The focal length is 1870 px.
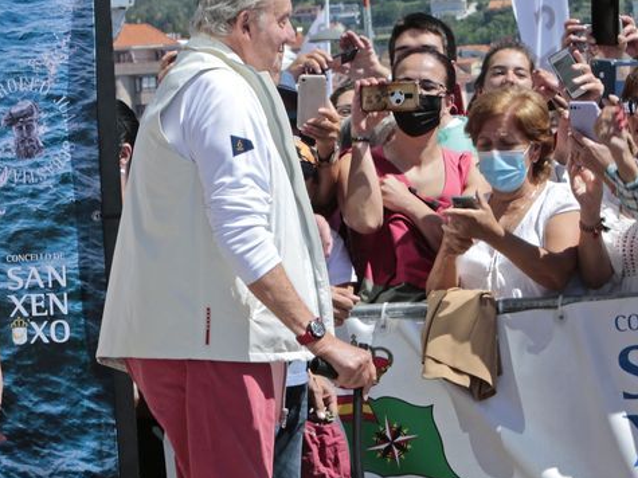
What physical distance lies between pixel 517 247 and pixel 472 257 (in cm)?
22

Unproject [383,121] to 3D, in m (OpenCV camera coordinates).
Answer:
(0.23, -0.41, 6.63)

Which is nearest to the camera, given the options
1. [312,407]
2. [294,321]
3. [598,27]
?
[294,321]

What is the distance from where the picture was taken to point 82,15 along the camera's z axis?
563cm

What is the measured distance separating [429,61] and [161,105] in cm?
214

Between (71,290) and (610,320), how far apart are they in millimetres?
1672

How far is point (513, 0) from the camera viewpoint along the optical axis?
16.5 m

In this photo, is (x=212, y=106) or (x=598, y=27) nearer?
(x=212, y=106)

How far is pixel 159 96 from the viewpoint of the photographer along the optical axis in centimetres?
477

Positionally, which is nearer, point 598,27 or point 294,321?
point 294,321

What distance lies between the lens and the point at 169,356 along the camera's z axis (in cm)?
468

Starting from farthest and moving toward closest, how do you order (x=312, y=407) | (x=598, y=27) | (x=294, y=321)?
1. (x=598, y=27)
2. (x=312, y=407)
3. (x=294, y=321)

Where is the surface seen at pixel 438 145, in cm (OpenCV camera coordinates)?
(42, -33, 666)

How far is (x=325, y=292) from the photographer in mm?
4826

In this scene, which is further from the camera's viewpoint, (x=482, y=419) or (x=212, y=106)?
(x=482, y=419)

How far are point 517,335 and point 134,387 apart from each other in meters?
1.21

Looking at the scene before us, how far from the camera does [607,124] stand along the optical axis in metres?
5.88

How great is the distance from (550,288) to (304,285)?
1454 mm

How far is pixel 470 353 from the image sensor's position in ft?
19.1

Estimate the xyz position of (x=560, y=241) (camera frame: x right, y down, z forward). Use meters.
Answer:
(0.77, 0.01, 6.02)

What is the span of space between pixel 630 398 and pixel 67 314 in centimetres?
177

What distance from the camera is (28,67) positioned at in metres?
5.61

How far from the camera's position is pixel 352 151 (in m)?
6.00
